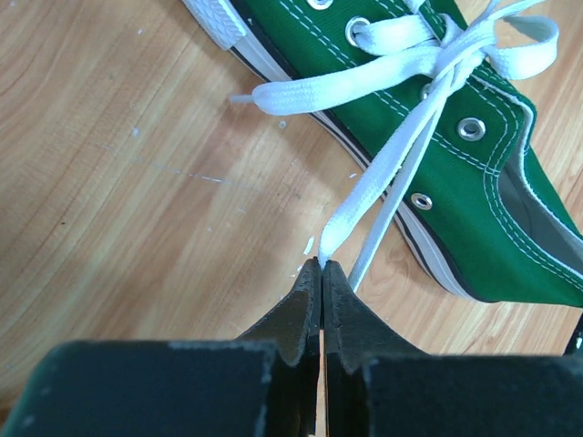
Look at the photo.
Seen from the camera, the flat white shoelace @ (378, 177) lies at a depth of 12.8 centimeters.
Seen from the camera, the spot at (212, 89) lies at a depth of 15.7 centimeters.
With the spot at (432, 259) set to zero depth, the spot at (549, 131) sits at 4.5 centimeters.
